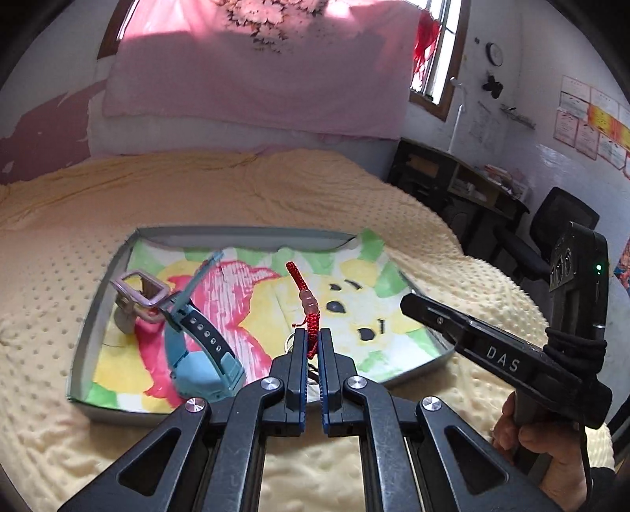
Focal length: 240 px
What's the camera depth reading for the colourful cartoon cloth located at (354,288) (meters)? Approximately 0.309 m
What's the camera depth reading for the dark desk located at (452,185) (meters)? Approximately 0.861 m
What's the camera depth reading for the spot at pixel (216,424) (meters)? Approximately 0.062 m
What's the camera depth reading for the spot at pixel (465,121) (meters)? Approximately 1.079 m
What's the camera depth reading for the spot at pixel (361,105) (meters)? Approximately 0.865 m
